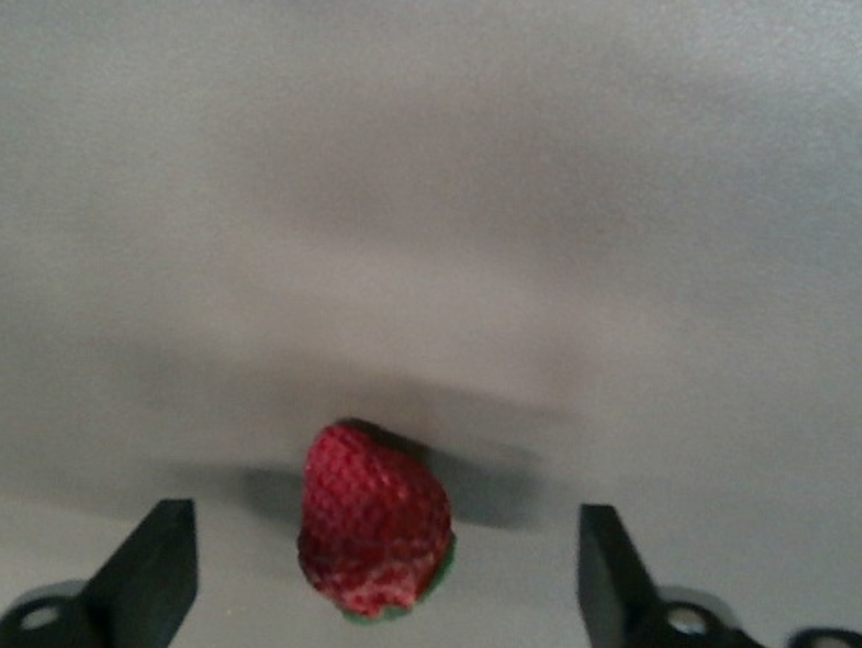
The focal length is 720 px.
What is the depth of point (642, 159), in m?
0.134
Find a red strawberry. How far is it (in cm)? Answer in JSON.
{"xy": [375, 538], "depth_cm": 13.7}
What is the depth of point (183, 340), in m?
0.149
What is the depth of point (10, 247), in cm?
14.2
